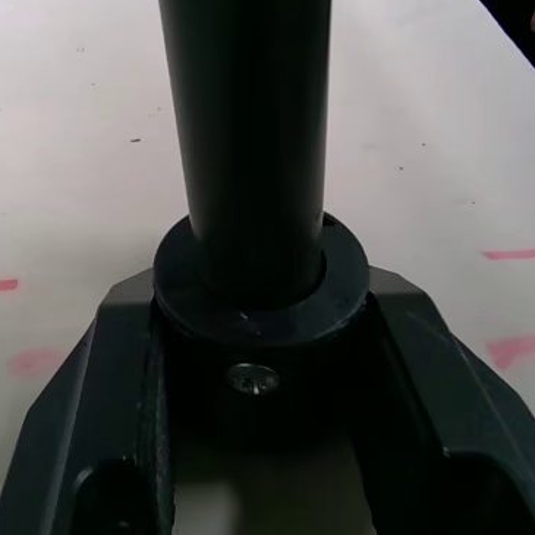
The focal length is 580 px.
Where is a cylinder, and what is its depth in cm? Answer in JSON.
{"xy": [241, 15], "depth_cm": 5.5}
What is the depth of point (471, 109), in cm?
14.7
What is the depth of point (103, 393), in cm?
6.2
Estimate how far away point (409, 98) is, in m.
0.150
